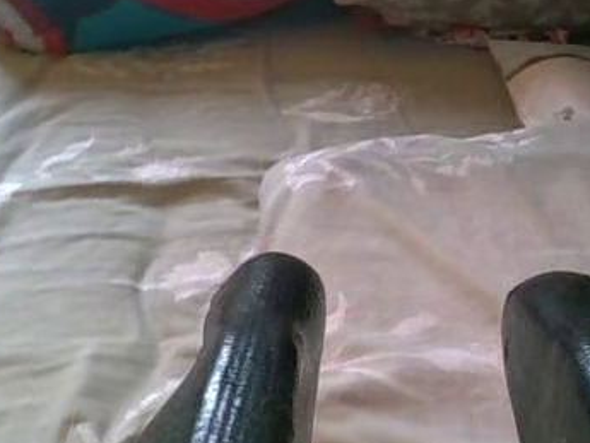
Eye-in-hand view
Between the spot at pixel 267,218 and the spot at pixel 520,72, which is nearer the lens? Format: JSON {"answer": "spot at pixel 267,218"}
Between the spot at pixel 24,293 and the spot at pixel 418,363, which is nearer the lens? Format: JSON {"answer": "spot at pixel 418,363"}
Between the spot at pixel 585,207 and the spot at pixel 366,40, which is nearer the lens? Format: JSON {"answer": "spot at pixel 585,207"}
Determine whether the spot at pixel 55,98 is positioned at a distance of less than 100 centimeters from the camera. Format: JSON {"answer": true}
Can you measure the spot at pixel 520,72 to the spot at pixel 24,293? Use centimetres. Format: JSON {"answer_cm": 57.8}
